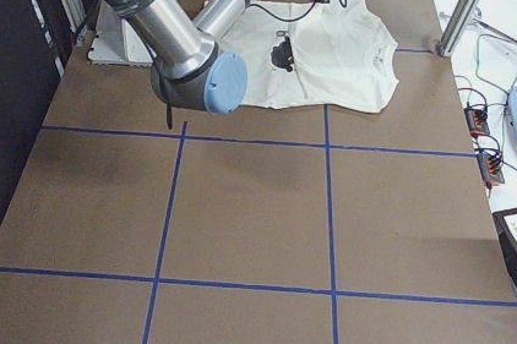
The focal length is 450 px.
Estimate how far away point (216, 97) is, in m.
0.80
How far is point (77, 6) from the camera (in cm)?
137.7
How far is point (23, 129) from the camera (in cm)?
124.8
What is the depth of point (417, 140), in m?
1.25
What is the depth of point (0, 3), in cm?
108.3
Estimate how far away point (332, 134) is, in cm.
126.4
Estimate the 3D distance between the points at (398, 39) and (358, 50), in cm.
14.4
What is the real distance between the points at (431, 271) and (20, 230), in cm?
97.3
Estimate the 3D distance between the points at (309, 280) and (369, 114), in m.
0.53
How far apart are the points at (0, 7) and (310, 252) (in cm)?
94.2
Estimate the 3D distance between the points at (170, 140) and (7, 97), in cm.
42.7
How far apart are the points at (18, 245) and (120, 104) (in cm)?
47.3
